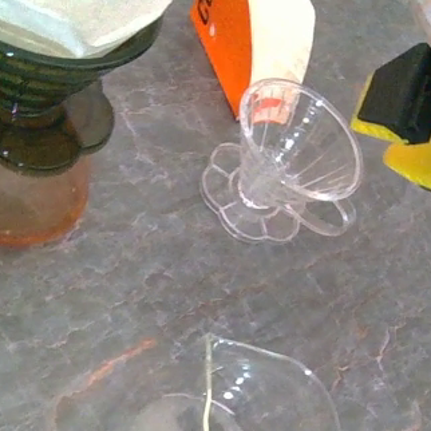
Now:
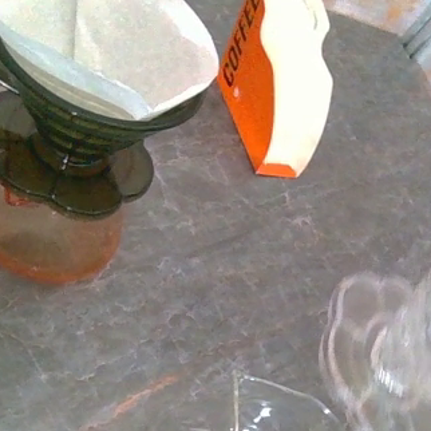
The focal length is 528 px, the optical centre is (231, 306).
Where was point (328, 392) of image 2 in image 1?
[317, 349]
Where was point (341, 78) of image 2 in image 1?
[329, 13]
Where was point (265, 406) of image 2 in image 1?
[247, 368]
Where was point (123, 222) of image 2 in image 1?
[91, 178]
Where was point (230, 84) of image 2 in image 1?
[206, 22]
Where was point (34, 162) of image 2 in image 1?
out of view
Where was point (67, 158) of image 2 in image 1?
[16, 108]
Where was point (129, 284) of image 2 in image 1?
[101, 244]
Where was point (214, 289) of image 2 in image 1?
[194, 246]
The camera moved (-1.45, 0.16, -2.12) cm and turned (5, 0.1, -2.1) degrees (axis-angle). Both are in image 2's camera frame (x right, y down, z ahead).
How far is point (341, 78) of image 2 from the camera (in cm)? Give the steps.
Match in image 1: (329, 13)
Lens distortion: small
Corrected for the turn = (329, 13) rotated by (-5, -0.1, 2.1) degrees = (333, 74)
Parallax in x = 333 - 341 = -8 px, too small to triangulate
Depth ~ 68.4 cm
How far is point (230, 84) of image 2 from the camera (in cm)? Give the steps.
Match in image 1: (206, 22)
Lens distortion: small
Corrected for the turn = (206, 22) rotated by (-5, -0.1, 2.1) degrees = (215, 78)
Parallax in x = 215 - 230 = -15 px
Pixels from centre = 215 - 231 = -16 px
Depth = (focal length * move right - pixels from centre * move ahead) / parallax = (528 * (-1.45) - (-16) * (-2.12)) / (-15) = (-765.6 - 33.92) / (-15) = -799.52 / (-15) = 53.3 cm
